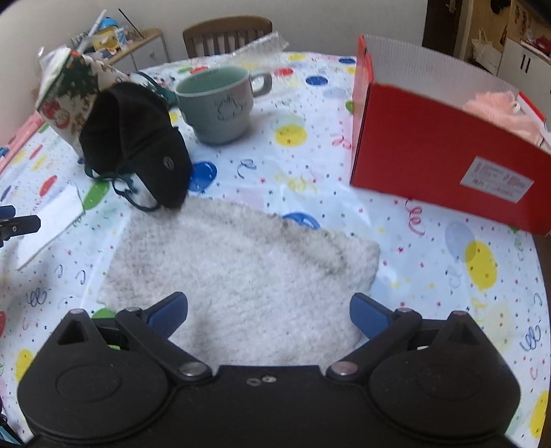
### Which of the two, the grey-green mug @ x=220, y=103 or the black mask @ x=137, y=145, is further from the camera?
The grey-green mug

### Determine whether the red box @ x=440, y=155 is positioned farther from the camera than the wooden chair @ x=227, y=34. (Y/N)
N

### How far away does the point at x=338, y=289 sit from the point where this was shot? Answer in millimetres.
172 mm

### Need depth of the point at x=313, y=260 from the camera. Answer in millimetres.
186 mm

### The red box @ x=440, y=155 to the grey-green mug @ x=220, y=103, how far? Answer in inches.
8.3 in

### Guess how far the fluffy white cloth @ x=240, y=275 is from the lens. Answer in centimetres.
18.5 cm

